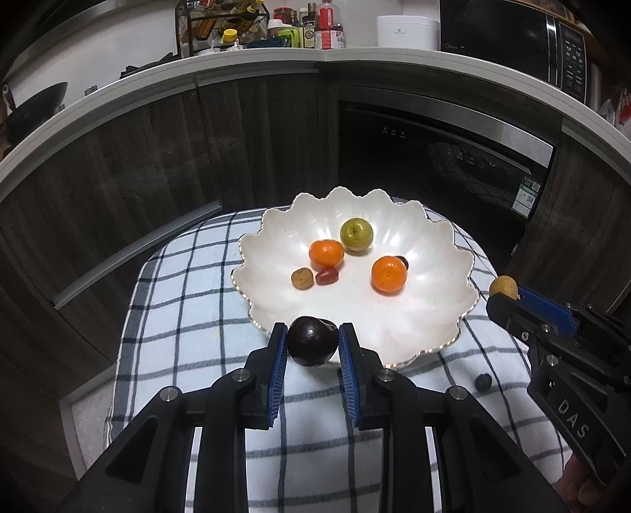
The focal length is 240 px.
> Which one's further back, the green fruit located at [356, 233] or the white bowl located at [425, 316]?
Farther: the green fruit
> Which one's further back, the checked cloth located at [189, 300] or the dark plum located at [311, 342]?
Farther: the checked cloth
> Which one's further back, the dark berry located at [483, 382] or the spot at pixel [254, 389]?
Farther: the dark berry located at [483, 382]
